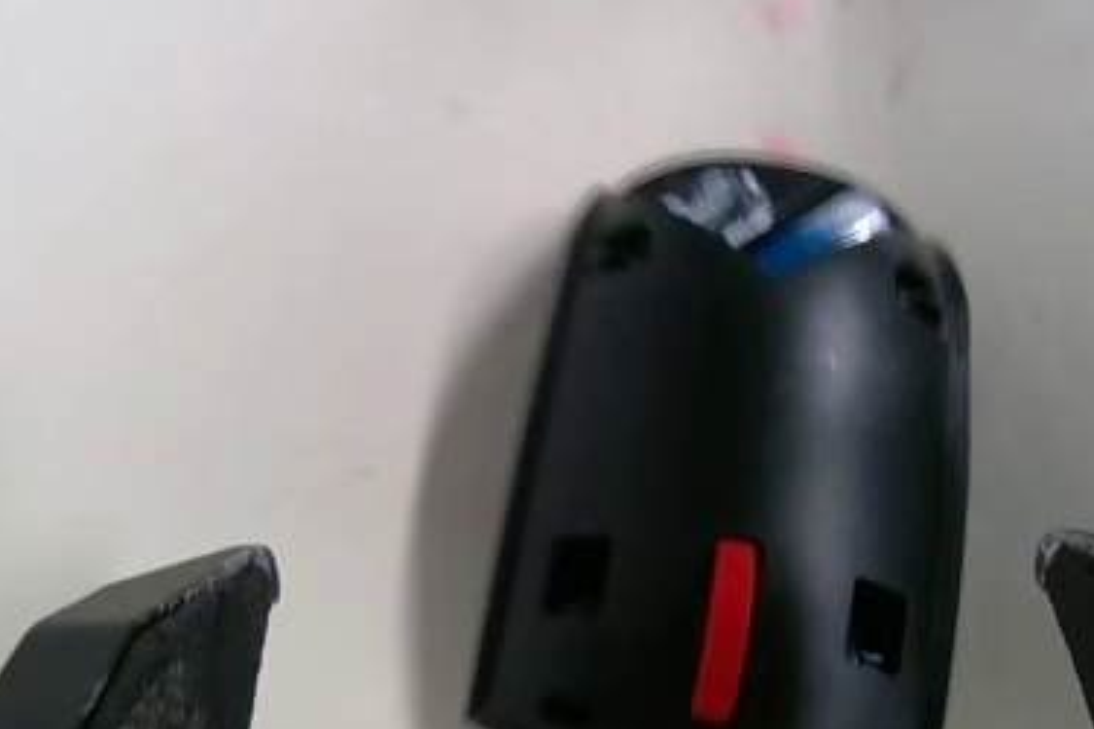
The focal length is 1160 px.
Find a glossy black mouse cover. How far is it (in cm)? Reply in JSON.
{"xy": [722, 607], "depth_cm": 14.3}
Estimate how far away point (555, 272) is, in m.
0.198
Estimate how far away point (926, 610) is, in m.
0.152
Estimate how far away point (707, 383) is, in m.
0.158
